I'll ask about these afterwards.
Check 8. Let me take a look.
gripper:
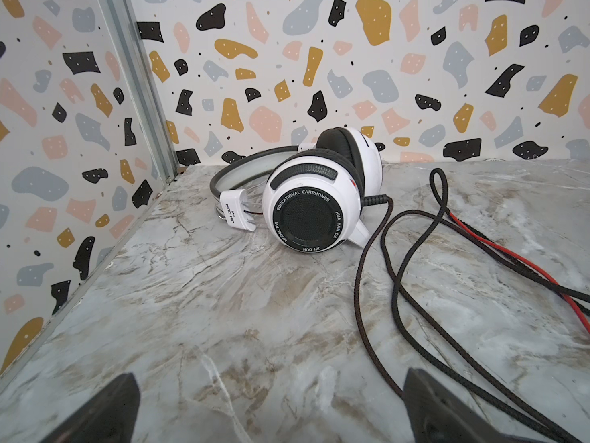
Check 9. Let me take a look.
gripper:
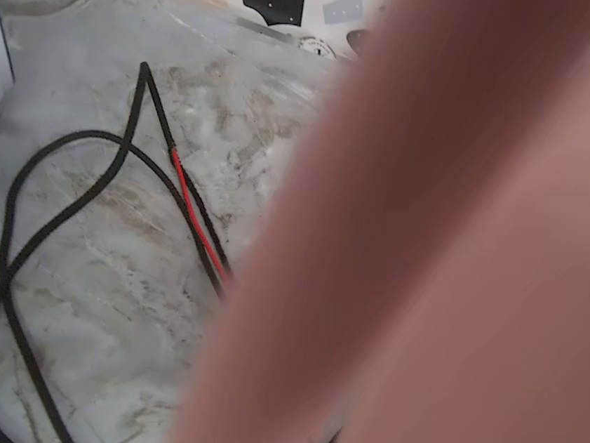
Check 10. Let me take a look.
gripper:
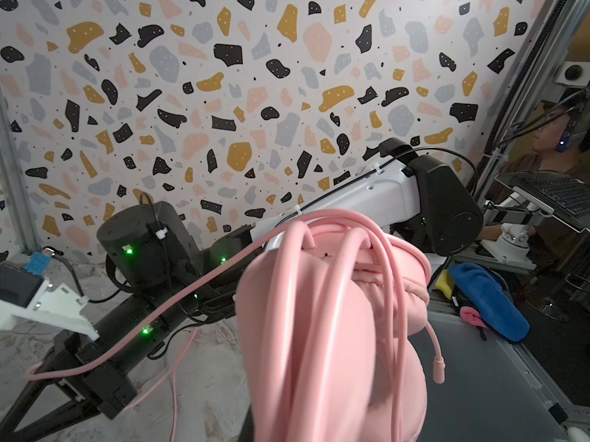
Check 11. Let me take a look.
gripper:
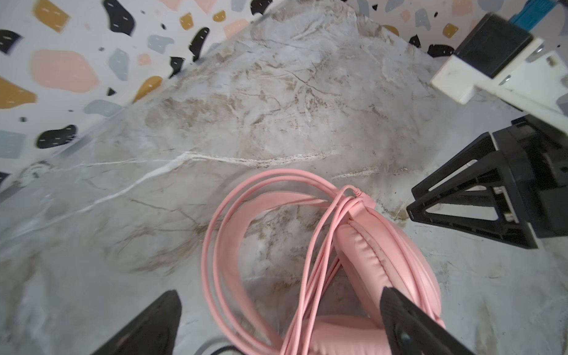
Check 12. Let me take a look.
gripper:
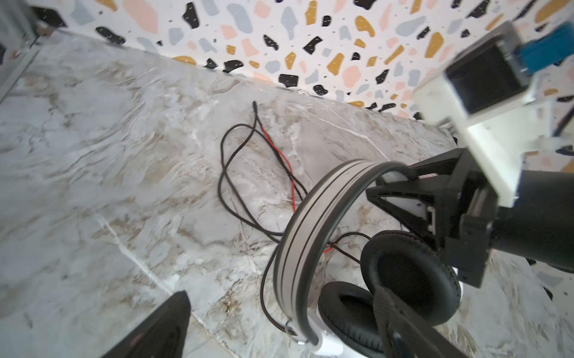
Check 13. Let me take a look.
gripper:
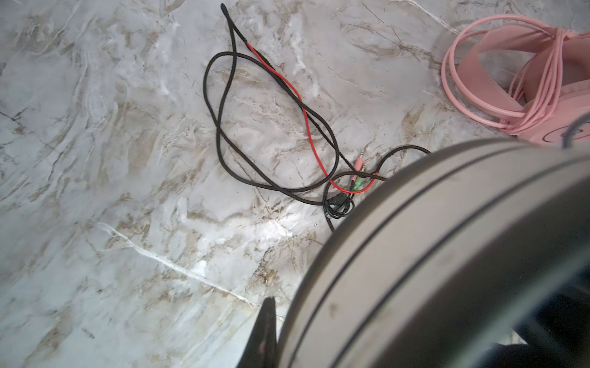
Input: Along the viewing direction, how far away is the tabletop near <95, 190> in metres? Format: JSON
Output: {"result_m": 0.259}
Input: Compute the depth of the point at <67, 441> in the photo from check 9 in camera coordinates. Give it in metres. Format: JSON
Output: {"result_m": 0.236}
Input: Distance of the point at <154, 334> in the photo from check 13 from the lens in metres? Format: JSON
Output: {"result_m": 0.238}
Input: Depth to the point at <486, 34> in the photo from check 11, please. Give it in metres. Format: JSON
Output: {"result_m": 0.138}
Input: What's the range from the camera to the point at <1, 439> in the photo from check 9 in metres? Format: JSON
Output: {"result_m": 0.228}
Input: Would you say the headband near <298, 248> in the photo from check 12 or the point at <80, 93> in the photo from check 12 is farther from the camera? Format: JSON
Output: {"result": "point at <80, 93> in the photo from check 12"}
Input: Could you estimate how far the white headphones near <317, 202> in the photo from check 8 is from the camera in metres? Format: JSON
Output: {"result_m": 0.247}
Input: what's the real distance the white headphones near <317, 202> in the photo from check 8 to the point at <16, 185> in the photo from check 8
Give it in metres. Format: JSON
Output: {"result_m": 0.320}
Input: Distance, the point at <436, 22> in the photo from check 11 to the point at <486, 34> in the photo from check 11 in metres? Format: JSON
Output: {"result_m": 0.352}
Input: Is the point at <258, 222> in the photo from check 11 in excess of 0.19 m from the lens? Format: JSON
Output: {"result": true}
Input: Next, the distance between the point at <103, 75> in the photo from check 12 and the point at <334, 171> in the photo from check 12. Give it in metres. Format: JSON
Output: {"result_m": 0.468}
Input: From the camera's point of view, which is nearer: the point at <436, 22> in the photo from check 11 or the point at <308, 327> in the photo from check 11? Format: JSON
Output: {"result": "point at <308, 327> in the photo from check 11"}
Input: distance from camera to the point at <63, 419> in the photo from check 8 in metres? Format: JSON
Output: {"result_m": 0.172}
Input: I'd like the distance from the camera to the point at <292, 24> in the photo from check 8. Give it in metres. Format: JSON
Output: {"result_m": 0.406}
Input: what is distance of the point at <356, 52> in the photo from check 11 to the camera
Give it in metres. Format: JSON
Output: {"result_m": 0.371}
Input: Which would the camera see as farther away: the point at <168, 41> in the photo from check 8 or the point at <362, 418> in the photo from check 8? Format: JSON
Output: {"result": "point at <168, 41> in the photo from check 8"}
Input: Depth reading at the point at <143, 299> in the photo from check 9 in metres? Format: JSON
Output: {"result_m": 0.296}
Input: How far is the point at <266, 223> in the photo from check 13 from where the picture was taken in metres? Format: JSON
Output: {"result_m": 0.273}
